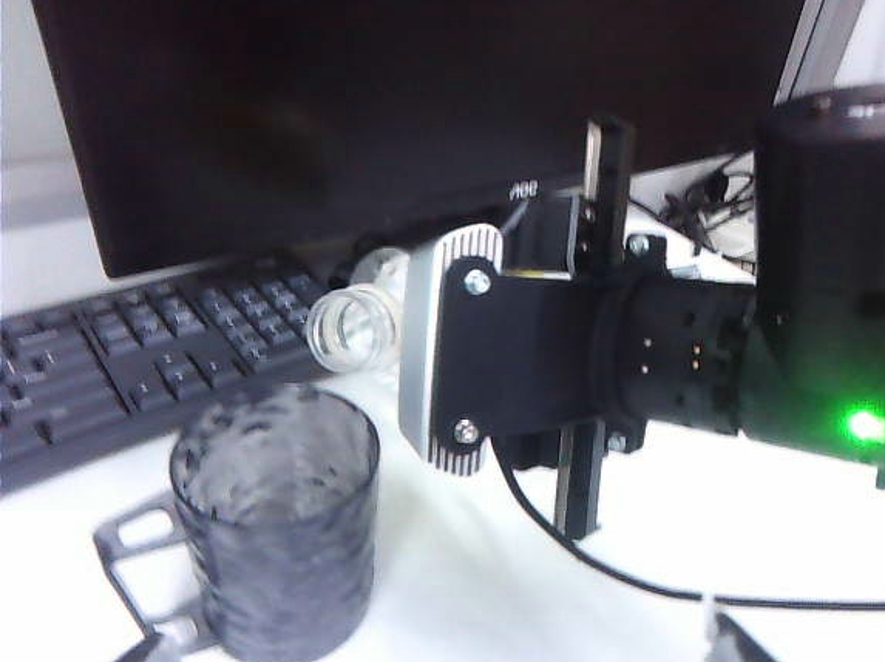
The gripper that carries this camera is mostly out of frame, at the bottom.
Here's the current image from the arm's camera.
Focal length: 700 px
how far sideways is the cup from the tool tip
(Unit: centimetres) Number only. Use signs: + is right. -10.7
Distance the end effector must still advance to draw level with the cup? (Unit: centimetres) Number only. 19.8
